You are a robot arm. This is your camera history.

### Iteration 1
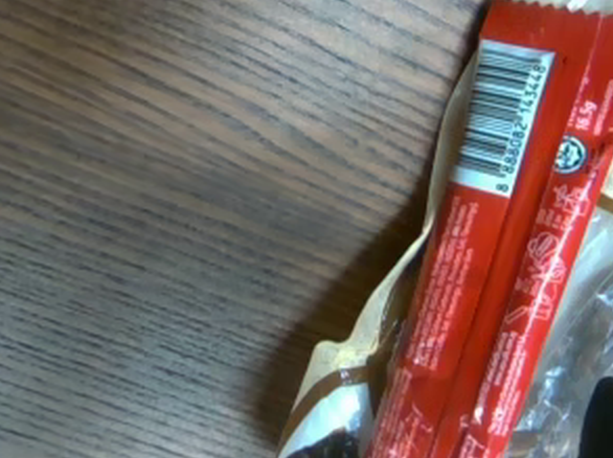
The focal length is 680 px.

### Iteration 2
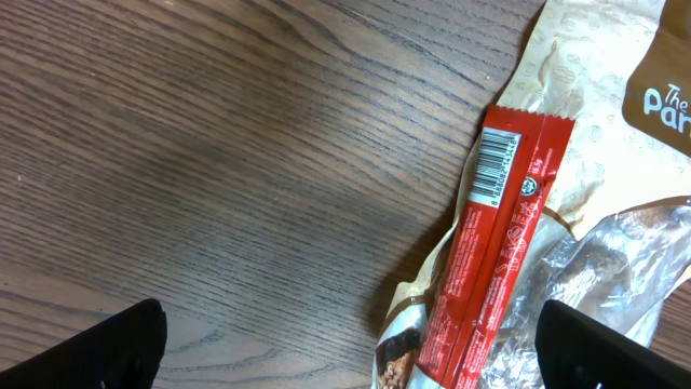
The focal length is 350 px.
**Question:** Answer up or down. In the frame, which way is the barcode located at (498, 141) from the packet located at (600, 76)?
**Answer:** down

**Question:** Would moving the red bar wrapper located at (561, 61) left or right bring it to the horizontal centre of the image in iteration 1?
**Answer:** left

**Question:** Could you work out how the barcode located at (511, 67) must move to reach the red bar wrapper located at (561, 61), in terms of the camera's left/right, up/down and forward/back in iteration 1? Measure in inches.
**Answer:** 0.3 inches right, 0.0 inches up, 0.2 inches back

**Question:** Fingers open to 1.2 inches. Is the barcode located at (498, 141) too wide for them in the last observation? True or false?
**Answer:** false

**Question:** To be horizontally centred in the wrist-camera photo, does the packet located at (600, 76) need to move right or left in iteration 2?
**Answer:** left

